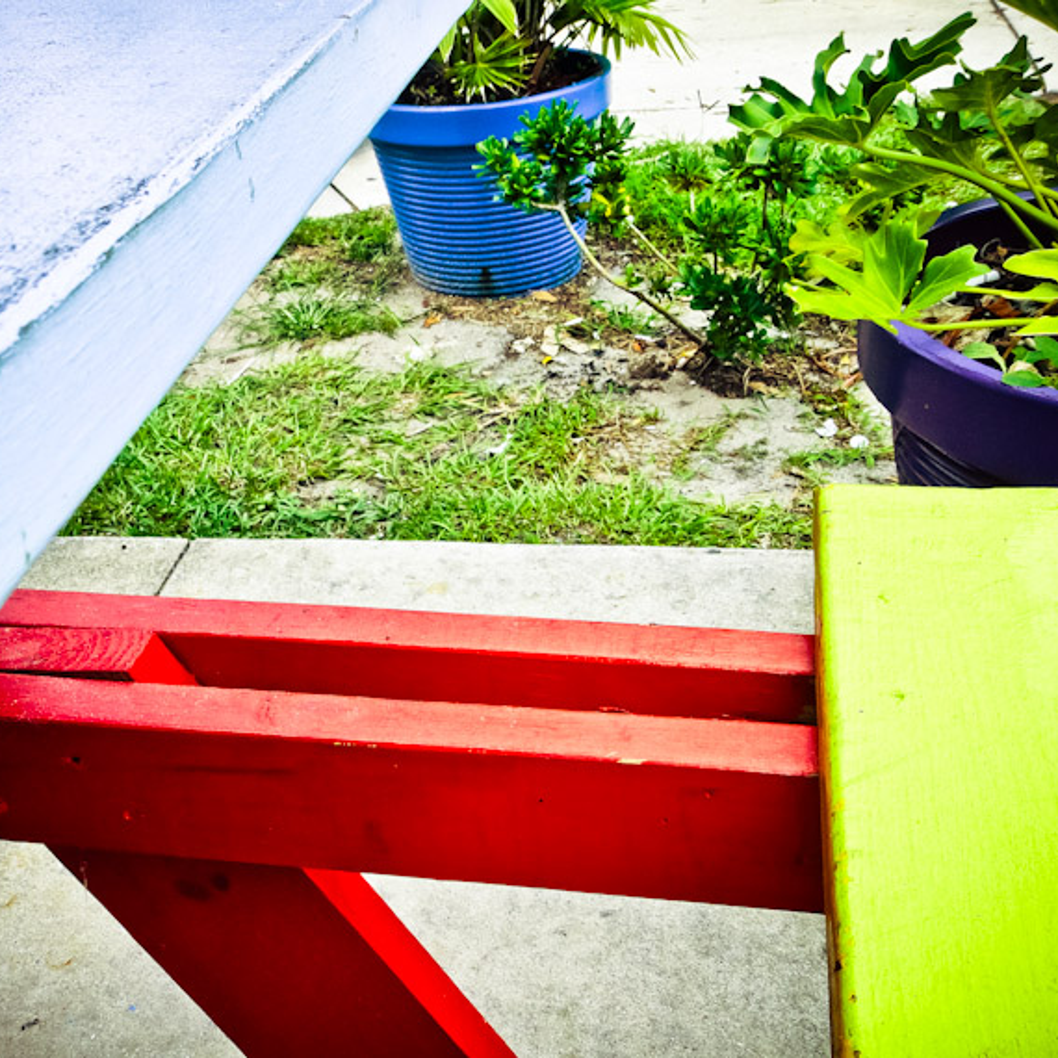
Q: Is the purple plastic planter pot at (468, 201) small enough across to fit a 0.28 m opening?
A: Nope.
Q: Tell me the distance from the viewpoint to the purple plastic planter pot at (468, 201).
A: Roughly 216.1 cm from the viewpoint.
